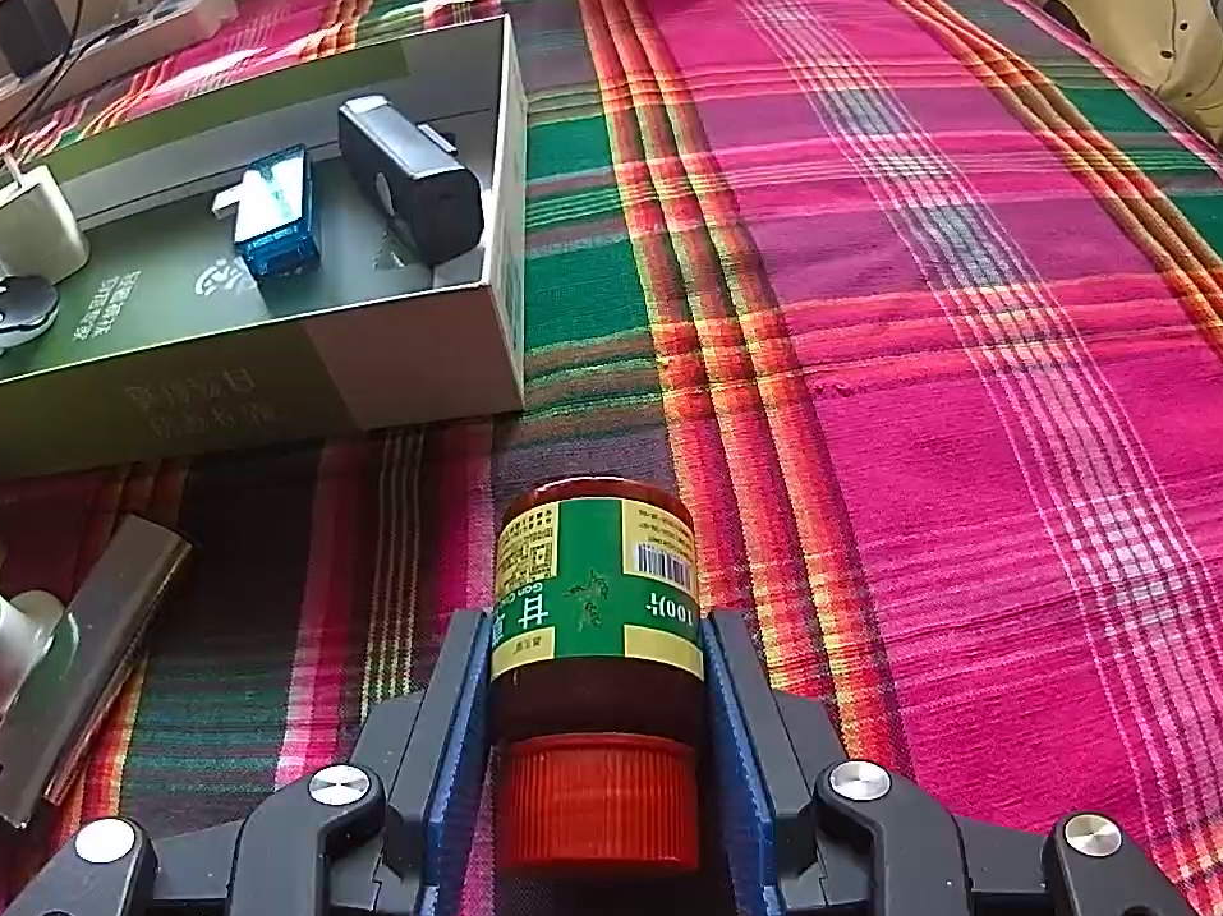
If the white charger is pushed straight away from the red-capped bottle at pixel 596,695, which way does the white charger slide in the image, left or right?
a: right b: left
-> b
Once the picture is given a quarter turn to the left, is the red-capped bottle at pixel 596,695 positioned lower or higher than the white charger?
a: lower b: higher
-> b
Cutting away the image from the bottom up, is the red-capped bottle at pixel 596,695 gone before the white charger?
a: yes b: no
-> a
If a depth map placed the white charger at the distance where the red-capped bottle at pixel 596,695 really is, would the mapped distance for the white charger be too high or too low?
a: too high b: too low
-> b
If a level laser beam moves upward across the image from its bottom, which of the white charger or the red-capped bottle at pixel 596,695 does it cross first?
a: the white charger b: the red-capped bottle
-> b
